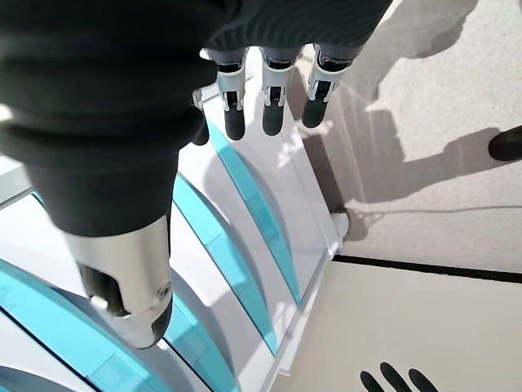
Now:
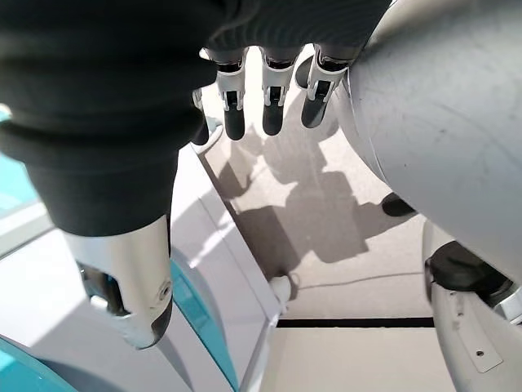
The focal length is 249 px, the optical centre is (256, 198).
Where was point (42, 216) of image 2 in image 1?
hidden
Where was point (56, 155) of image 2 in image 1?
on the gripper
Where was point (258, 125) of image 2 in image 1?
hidden
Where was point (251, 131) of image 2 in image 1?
hidden
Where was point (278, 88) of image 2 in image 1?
on the gripper
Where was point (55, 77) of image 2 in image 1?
on the gripper
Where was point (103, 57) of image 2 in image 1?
on the gripper
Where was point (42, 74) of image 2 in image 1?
on the gripper
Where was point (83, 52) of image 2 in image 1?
on the gripper
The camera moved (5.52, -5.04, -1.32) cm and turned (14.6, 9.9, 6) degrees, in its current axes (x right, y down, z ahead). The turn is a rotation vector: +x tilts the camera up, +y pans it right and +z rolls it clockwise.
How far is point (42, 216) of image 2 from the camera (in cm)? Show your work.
Match in image 1: hidden, so can't triangulate
Depth ~ 35.2 cm
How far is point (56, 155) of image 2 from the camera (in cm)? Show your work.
Match in image 1: it moves with the camera, so can't triangulate
Depth ~ 4.9 cm
